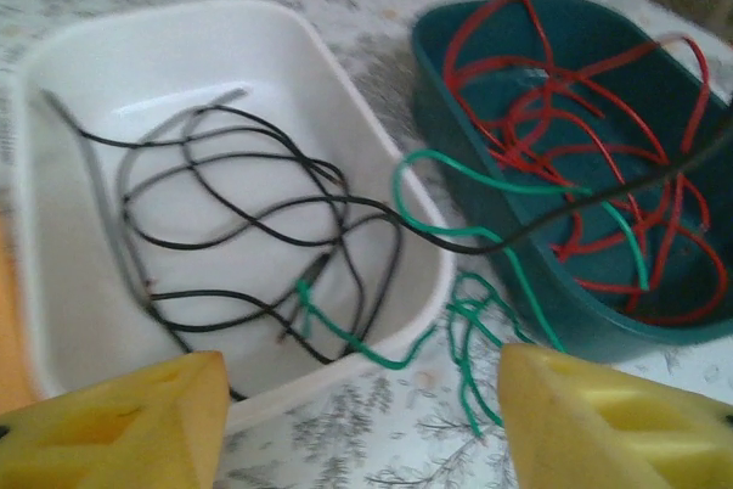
If the left half of the photo were blacked out, could you still see the part of the teal tray @ (x=592, y=325)?
Answer:
yes
If the image is split into two equal columns numbered 0 and 1 from the left, which holds the teal tray @ (x=592, y=325), column 1 or column 0?
Answer:
column 1
